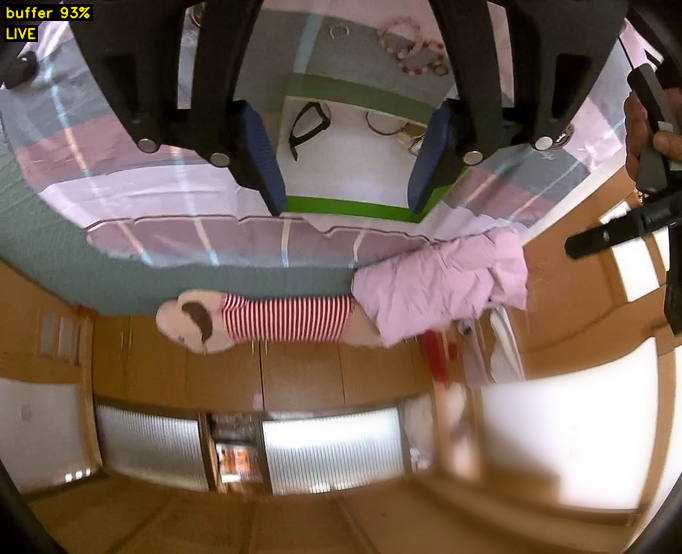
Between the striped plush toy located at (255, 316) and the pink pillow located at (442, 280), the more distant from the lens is the striped plush toy.
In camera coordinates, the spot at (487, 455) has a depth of 204.4 centimeters.
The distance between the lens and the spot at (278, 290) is 92.9 centimeters.
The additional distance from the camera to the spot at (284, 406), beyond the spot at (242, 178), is 99.2 centimeters.
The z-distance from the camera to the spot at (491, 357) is 82.6 centimeters.
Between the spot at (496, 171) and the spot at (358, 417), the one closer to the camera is the spot at (496, 171).
